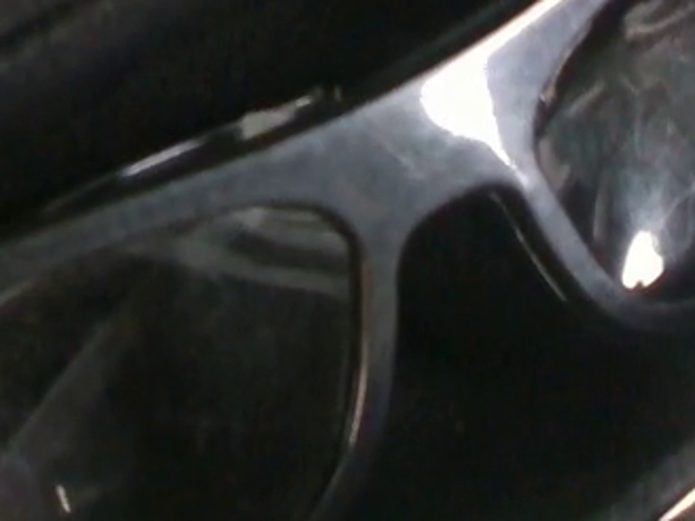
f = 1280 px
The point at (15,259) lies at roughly 8.9 cm from the camera.
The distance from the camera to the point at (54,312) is 9.0 cm.
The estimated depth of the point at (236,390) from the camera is 9.6 cm.
